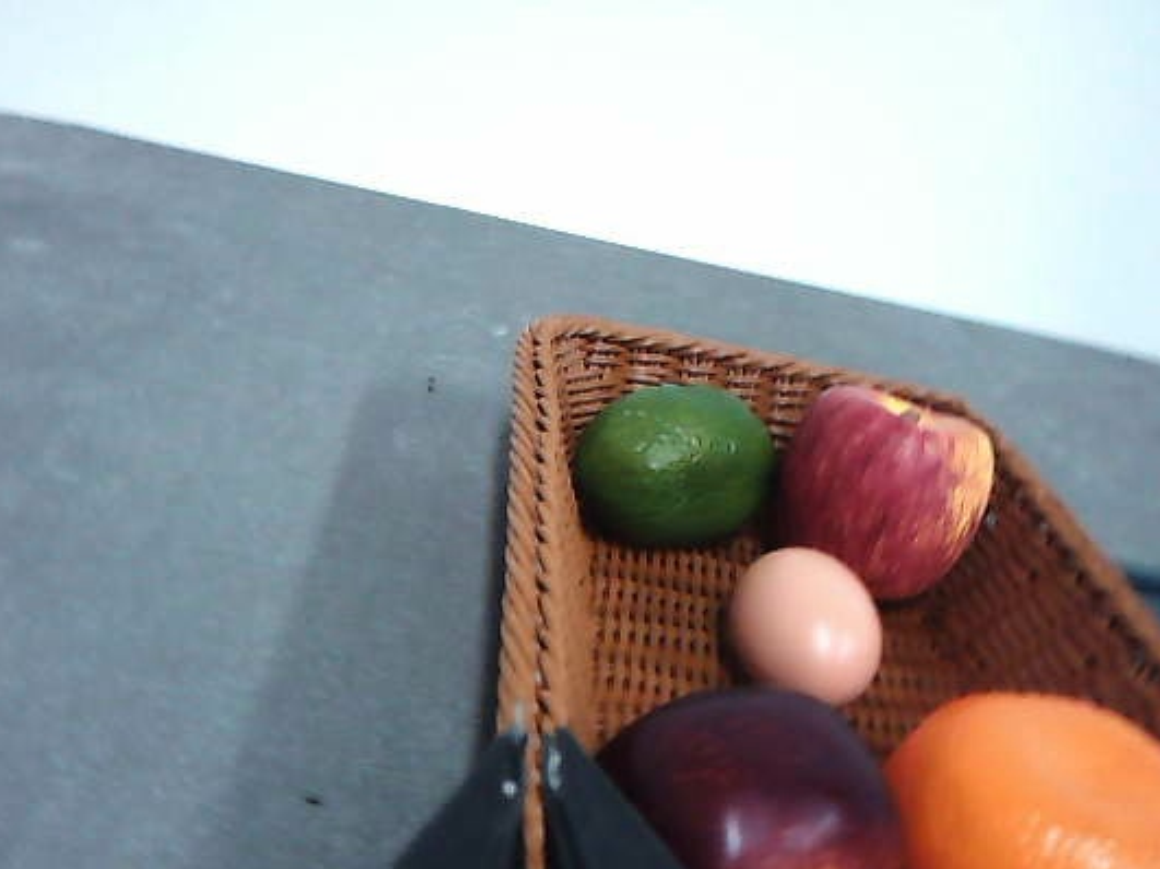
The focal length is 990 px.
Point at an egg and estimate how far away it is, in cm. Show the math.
Location: (805, 623)
Edges: (732, 598), (882, 645)
Apparent size = √((882 − 732)² + (645 − 598)²) = 157 px
True size ≈ 4.6 cm
Depth = focal length × true size / apparent size = 990 × 4.6 / 157 = 29.0 cm
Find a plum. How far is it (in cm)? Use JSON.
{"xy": [770, 815], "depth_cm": 19.3}
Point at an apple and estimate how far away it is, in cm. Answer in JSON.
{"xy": [883, 490], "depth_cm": 32.9}
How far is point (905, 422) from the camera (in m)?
0.335
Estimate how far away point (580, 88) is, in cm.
66.1
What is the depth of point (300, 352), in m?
0.461
